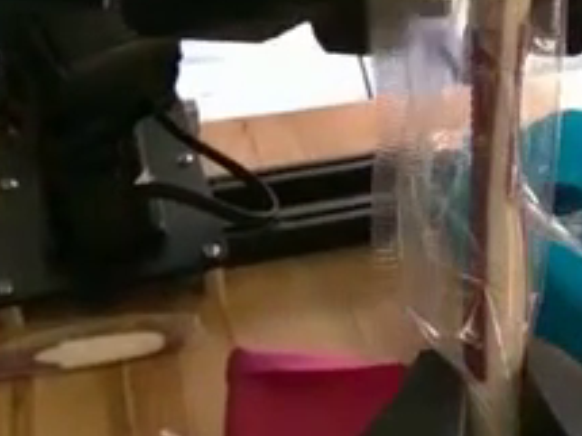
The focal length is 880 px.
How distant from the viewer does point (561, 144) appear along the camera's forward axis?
51.5 centimetres

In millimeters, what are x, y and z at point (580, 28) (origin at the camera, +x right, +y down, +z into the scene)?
(71, -46, 207)

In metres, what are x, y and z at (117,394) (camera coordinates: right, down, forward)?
(-0.080, 0.084, 0.432)

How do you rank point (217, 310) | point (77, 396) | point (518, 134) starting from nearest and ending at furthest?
1. point (518, 134)
2. point (77, 396)
3. point (217, 310)

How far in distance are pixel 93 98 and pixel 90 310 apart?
11.1 cm

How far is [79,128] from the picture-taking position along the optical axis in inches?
18.00

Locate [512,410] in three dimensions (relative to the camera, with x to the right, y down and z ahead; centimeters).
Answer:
(2.4, 2.1, 9.1)

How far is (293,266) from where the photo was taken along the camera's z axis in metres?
0.51

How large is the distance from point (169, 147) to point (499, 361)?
18.44 inches

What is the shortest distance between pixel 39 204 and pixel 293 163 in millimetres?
152

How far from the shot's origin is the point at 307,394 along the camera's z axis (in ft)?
1.22

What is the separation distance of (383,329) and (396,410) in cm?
38.2

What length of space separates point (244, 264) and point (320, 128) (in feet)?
0.52

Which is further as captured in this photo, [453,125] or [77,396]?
[77,396]

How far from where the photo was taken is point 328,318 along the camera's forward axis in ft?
1.55

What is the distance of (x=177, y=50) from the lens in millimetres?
471

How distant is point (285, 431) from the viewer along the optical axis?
36.4 cm

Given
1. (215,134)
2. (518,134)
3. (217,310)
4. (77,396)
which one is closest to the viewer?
(518,134)

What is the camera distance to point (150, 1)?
7.18 inches

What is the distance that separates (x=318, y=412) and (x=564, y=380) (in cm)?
28.5

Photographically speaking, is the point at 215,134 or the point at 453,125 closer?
the point at 453,125

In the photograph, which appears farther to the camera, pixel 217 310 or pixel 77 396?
pixel 217 310

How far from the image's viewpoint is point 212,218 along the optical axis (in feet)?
1.67
